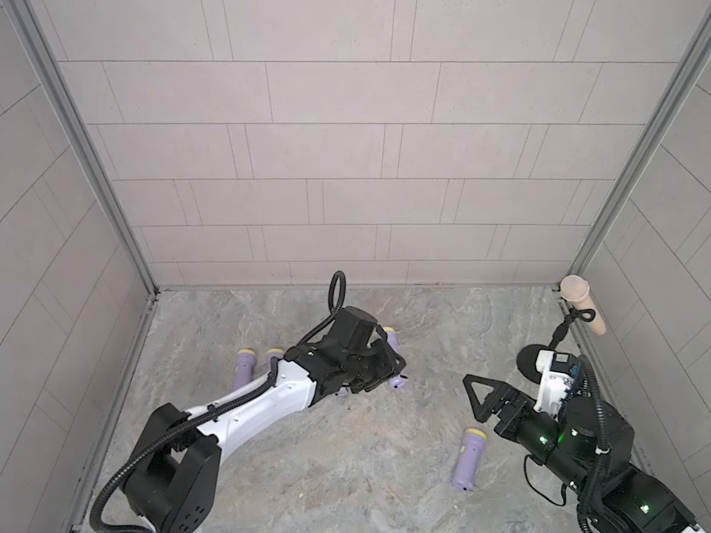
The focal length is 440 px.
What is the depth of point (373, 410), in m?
0.974
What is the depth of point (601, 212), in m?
1.055
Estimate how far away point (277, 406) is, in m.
0.555
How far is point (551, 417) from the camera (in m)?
0.599
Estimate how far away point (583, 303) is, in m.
0.852
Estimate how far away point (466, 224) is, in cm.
110.6
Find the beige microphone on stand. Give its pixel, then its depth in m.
(575, 288), 0.823 m
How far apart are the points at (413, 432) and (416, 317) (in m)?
0.328
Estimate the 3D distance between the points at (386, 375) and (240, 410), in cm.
30.2
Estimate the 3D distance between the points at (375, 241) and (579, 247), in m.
0.533
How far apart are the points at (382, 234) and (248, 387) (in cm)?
69.7
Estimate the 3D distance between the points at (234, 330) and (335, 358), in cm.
51.9
